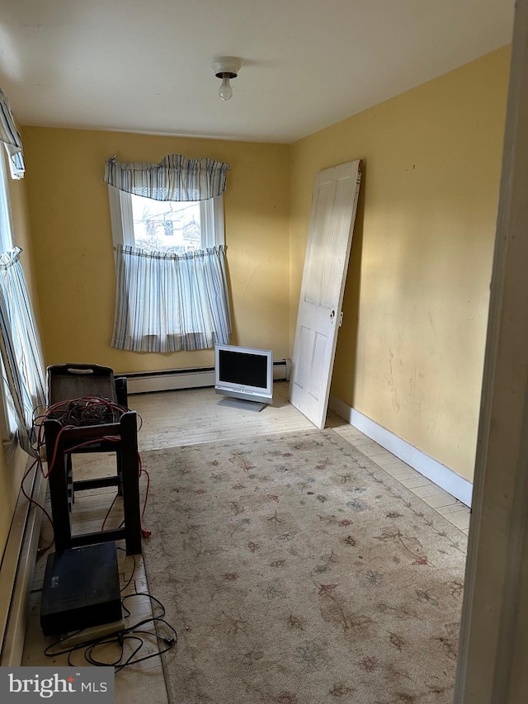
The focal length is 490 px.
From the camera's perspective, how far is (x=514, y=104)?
22.8 inches

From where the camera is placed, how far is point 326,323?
3.88m

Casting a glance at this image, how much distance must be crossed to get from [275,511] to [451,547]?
899 millimetres

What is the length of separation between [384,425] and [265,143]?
2.89 m

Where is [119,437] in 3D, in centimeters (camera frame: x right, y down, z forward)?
(-66, 39, 222)

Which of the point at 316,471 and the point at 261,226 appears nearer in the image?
the point at 316,471

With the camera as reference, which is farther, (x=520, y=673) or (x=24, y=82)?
(x=24, y=82)

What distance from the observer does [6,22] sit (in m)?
2.03

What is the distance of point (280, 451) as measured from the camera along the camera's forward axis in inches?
135

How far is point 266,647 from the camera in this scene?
5.85 feet

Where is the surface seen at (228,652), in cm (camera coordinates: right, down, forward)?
(-13, 108, 176)

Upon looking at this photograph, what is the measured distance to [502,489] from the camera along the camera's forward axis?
63 centimetres

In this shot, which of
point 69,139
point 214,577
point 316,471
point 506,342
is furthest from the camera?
point 69,139

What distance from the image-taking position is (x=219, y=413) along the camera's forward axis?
4.20m

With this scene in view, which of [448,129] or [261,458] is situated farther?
[261,458]

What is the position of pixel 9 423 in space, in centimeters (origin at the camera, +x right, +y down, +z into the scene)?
(-117, 33, 225)

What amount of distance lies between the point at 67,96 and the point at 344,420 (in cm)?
304

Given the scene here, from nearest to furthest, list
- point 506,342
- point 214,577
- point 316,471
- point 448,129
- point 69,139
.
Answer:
1. point 506,342
2. point 214,577
3. point 448,129
4. point 316,471
5. point 69,139

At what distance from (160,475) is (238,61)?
2380mm

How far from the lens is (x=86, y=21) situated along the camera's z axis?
79.7 inches

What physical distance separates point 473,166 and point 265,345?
9.43ft

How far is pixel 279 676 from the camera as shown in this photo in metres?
1.66

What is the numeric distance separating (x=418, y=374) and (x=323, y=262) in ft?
4.42
